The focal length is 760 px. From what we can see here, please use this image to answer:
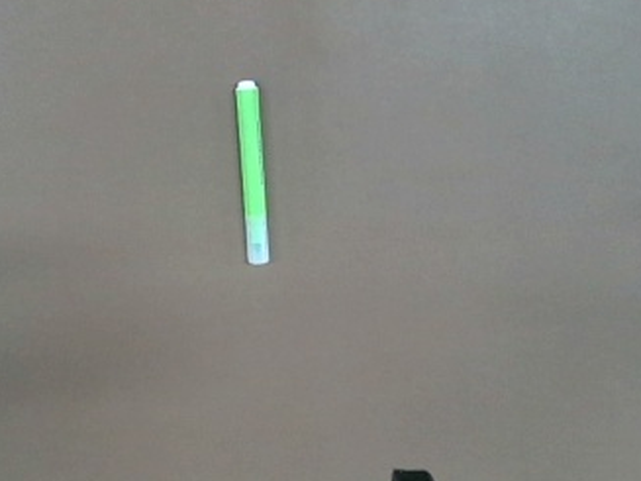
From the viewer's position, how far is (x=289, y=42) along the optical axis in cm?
53.9

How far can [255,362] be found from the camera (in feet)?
1.90

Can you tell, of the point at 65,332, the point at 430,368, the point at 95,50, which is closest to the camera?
the point at 95,50

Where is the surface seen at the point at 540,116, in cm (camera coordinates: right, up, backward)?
(15.6, 9.0, -56.9)

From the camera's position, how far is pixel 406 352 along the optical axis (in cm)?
59.1

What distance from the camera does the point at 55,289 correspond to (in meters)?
0.55

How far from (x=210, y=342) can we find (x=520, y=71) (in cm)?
30.0

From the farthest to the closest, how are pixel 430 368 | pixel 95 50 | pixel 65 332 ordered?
pixel 430 368 > pixel 65 332 > pixel 95 50

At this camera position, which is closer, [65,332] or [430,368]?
[65,332]

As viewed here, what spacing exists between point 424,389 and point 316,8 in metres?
0.29

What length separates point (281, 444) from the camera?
59.4cm

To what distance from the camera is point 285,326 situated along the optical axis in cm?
57.7

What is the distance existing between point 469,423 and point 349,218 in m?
0.18

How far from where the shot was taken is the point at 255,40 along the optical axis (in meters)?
0.54

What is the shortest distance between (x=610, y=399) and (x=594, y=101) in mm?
226

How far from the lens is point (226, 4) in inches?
20.83

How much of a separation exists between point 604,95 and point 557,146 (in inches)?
1.91

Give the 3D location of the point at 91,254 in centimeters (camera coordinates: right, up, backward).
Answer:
(-17.1, -1.0, -55.1)

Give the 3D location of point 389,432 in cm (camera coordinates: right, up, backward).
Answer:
(5.0, -14.6, -60.1)

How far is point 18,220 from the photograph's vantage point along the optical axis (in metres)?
0.54

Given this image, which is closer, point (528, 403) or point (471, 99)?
point (471, 99)

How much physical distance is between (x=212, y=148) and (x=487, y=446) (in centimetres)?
31.0

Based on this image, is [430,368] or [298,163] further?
[430,368]
